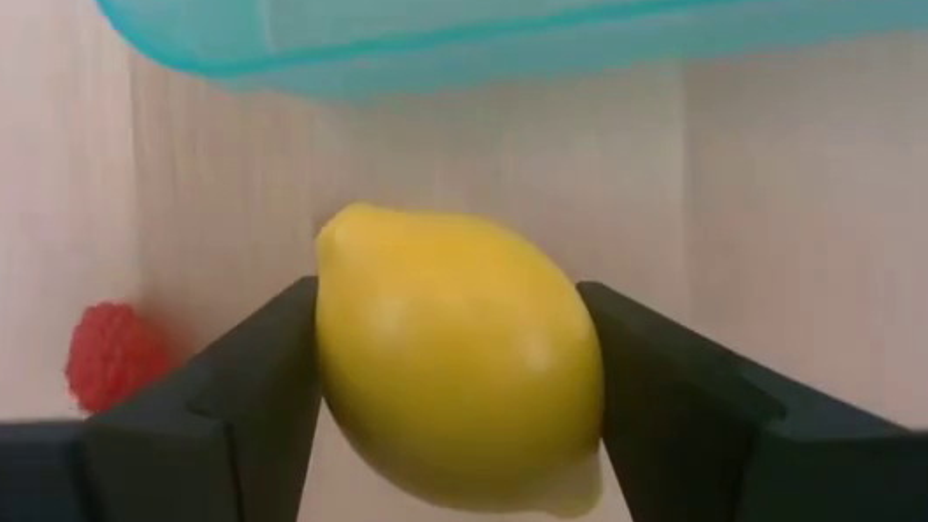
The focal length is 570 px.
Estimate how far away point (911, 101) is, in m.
0.141
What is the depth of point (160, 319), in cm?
14.9
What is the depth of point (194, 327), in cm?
14.8
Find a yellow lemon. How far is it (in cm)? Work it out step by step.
Position in the image: (459, 336)
Edges: (450, 504), (465, 214)
Span in the image = √((465 − 450)² + (504 − 214)²) = 290 px
Actual span ≈ 4.5 cm
Depth = focal length × actual span ÷ span in the image = 570 × 4.5 ÷ 290 = 8.8 cm
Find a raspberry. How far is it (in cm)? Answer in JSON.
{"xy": [118, 361], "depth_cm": 13.4}
